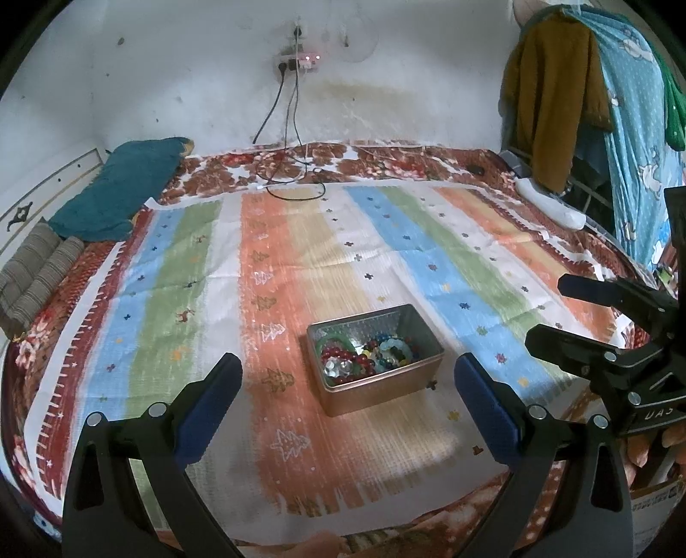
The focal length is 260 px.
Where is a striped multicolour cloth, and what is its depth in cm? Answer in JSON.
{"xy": [385, 256], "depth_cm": 52.7}
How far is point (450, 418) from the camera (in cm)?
26.8
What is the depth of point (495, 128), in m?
1.147
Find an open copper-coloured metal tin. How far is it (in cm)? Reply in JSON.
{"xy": [377, 394], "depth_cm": 27.4}
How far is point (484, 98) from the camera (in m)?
1.020
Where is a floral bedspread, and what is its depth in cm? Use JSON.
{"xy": [343, 163], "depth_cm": 95.5}
